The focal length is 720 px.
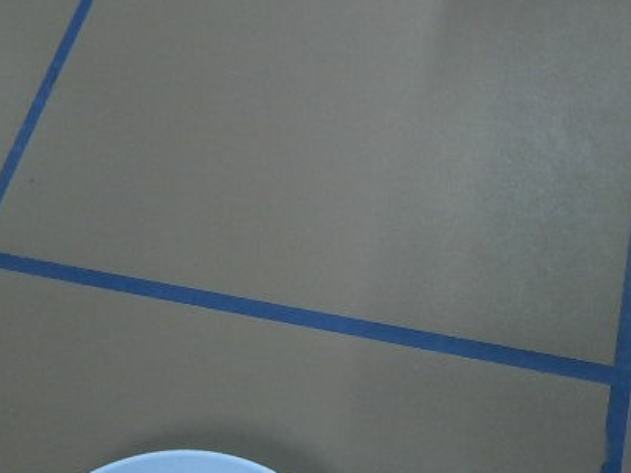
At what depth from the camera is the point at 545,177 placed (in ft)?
1.362

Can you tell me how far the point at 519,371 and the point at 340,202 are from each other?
145 millimetres

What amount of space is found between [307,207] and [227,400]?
0.404 feet

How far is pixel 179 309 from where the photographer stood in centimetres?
43.5

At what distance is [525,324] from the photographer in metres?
0.387

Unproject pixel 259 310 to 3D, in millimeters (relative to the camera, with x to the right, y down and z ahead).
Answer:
(-33, 43, 424)

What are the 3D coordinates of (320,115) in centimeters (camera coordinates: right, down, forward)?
(0.3, -7.7, 46.4)

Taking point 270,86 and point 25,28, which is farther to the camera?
point 25,28

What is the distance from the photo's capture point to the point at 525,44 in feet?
1.481

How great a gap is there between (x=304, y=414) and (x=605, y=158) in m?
0.227

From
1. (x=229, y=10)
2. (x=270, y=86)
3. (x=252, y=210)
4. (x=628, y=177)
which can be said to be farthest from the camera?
(x=229, y=10)

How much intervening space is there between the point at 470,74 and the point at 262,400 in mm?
236

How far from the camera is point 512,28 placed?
457 mm

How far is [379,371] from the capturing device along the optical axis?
1.296 feet

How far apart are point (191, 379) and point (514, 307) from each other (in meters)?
0.187

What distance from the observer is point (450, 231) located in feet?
1.365

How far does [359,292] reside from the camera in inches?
16.32

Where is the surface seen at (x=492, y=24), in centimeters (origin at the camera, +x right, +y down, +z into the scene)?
(11.4, -13.6, 46.2)

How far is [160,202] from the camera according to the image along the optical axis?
46.5 centimetres

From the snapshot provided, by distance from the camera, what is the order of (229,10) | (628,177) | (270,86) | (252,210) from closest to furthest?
(628,177)
(252,210)
(270,86)
(229,10)

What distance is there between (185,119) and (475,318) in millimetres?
230

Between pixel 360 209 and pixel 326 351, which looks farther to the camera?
pixel 360 209

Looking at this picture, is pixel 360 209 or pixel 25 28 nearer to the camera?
pixel 360 209
